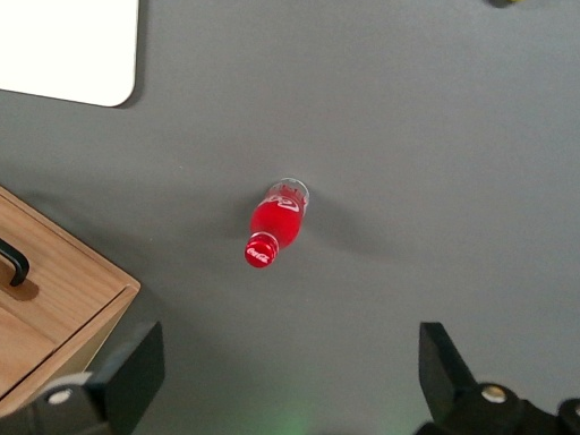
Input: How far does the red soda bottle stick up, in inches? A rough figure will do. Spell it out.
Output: Eight inches.
